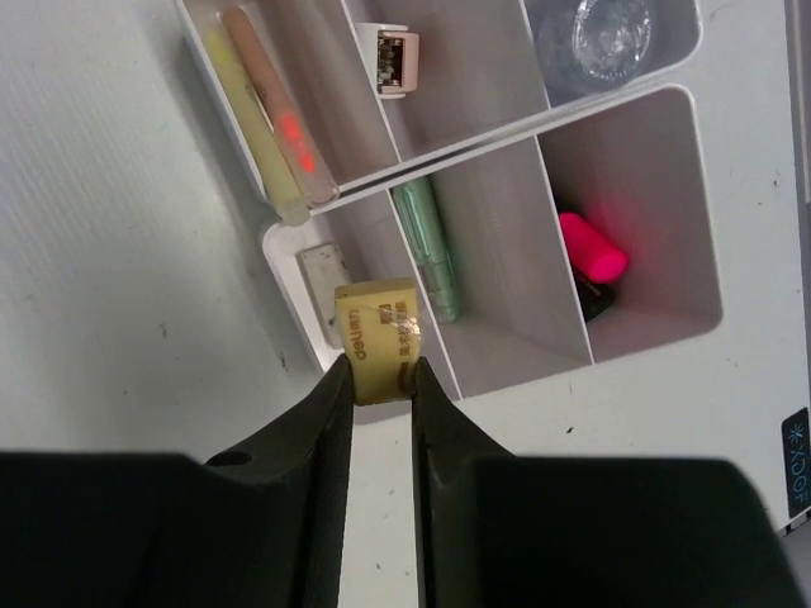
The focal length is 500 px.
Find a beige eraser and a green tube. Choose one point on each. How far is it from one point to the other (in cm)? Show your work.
Beige eraser: pixel (378, 332), depth ≈ 13.7 cm
Green tube: pixel (428, 247), depth ≈ 26.5 cm
Offset in the image plane ≈ 4.5 cm
Depth offset = 26.5 − 13.7 = 12.8 cm
Total distance = √(offset in the image plane² + depth offset²) = √(4.5² + 12.8²) = 13.6 cm
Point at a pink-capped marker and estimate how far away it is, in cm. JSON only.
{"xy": [591, 248], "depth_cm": 21.5}
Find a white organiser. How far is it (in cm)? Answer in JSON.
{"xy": [507, 120], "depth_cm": 18.5}
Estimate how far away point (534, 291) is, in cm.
21.3
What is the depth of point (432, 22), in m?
0.21
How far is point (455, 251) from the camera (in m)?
0.27
